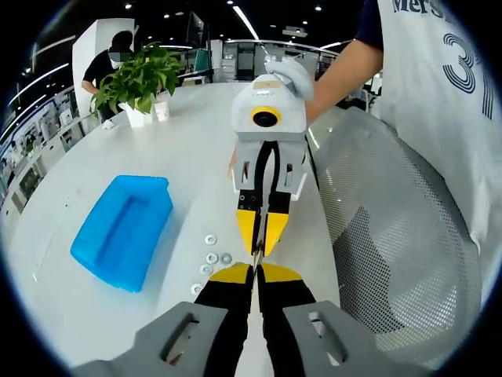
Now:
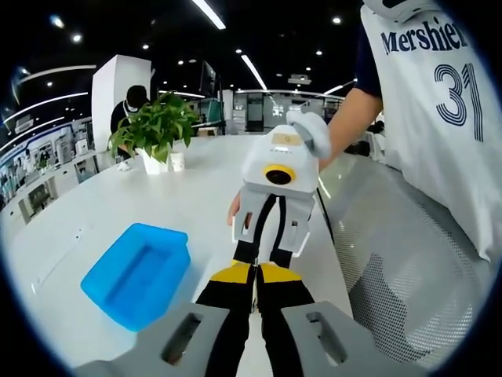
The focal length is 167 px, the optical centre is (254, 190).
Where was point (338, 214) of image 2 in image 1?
[325, 163]
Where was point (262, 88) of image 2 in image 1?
[254, 38]
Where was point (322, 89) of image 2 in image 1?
[319, 44]
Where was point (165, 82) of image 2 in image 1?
[149, 37]
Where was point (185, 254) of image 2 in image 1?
[167, 199]
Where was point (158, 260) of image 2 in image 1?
[142, 210]
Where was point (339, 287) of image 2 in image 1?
[323, 237]
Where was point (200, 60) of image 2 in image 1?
[187, 12]
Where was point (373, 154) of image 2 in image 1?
[369, 110]
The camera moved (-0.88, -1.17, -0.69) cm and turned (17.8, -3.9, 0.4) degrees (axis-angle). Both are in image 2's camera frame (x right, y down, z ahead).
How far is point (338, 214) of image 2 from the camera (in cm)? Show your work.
In image 1: (325, 163)
Lens distortion: too large to triangulate
Depth ≈ 32.4 cm
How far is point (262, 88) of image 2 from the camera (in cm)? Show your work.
In image 1: (254, 38)
Lens distortion: too large to triangulate
Depth ≈ 479.8 cm
